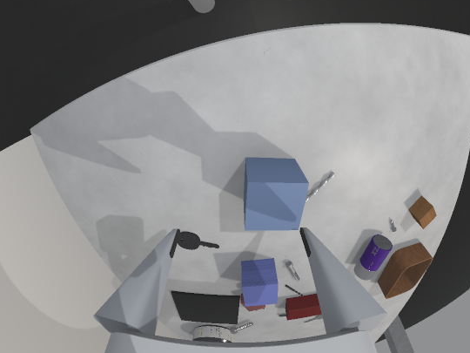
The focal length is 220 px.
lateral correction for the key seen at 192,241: left
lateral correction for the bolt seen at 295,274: right
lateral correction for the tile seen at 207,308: left
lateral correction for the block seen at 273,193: right
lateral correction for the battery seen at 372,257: right
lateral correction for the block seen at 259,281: right
